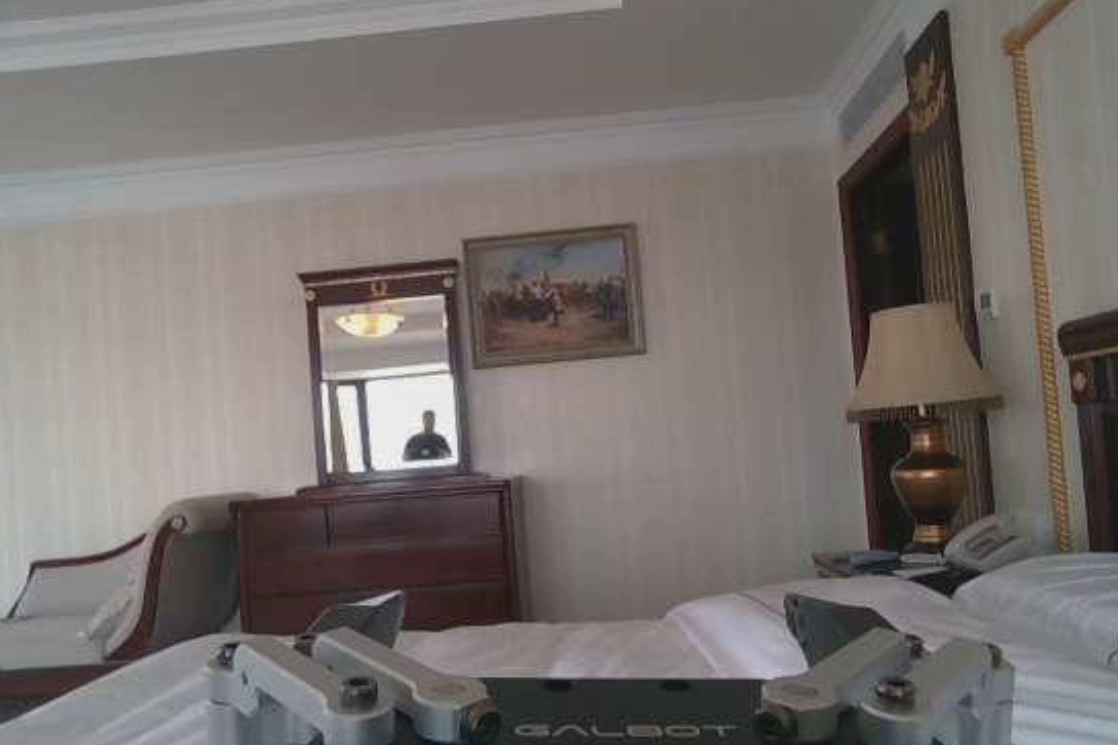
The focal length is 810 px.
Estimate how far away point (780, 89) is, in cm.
353.9
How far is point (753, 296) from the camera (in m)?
3.679
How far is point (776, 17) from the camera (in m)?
2.940
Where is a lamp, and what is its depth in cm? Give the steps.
Pixel: (922, 366)
Edges: (880, 310), (963, 493)
Size in the image = sqrt((963 - 880)^2 + (493 - 310)^2) = 201 px
Real size ≈ 58.3 cm
Distance = focal length * real size / size in the image = 810 * 58.3 / 201 = 234.9 cm
